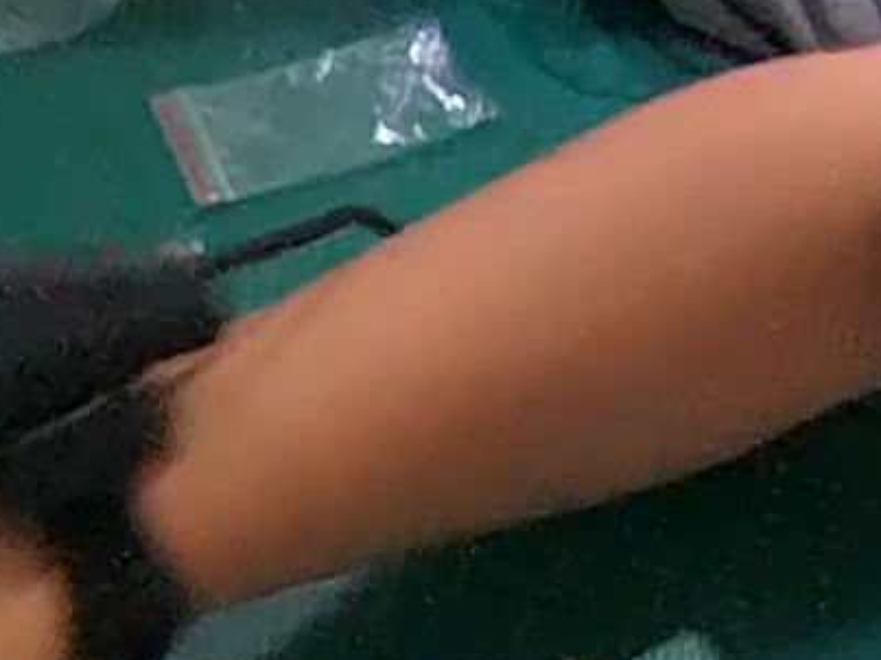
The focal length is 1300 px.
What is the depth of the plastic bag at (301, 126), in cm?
50.5
